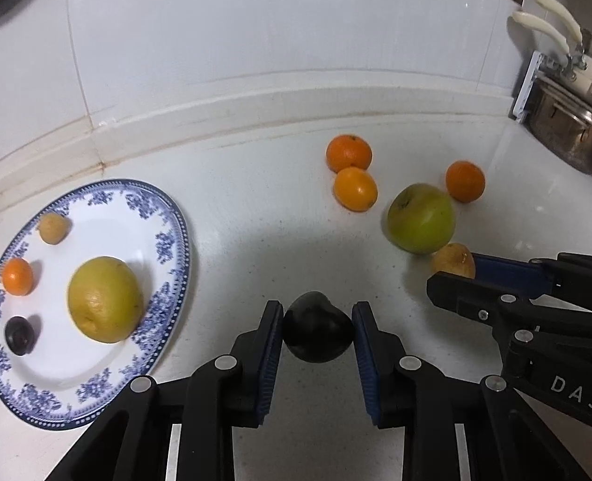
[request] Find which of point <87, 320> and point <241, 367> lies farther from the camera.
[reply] point <87, 320>
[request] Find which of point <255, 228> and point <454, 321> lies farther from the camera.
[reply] point <255, 228>
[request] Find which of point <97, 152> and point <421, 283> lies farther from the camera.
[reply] point <97, 152>
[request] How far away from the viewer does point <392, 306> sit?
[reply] about 17.0 cm
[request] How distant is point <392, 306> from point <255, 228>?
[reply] about 11.2 cm
